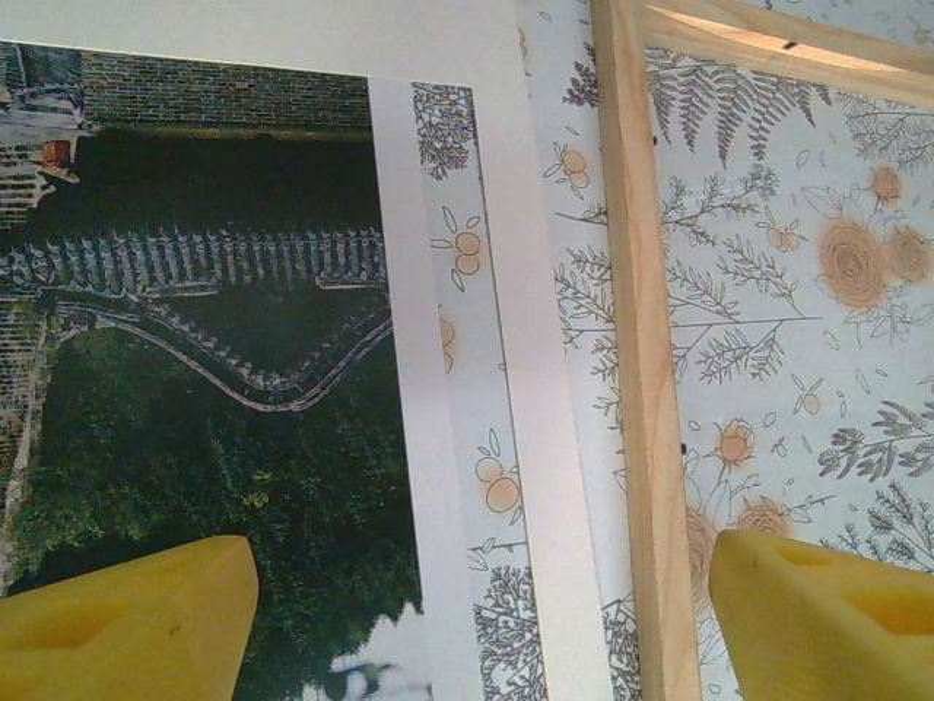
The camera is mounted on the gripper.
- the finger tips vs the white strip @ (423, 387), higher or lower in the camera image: lower
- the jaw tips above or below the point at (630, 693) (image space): above
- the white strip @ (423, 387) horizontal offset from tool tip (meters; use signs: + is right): -0.019
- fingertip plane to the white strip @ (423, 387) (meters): 0.101
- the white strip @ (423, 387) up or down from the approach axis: down
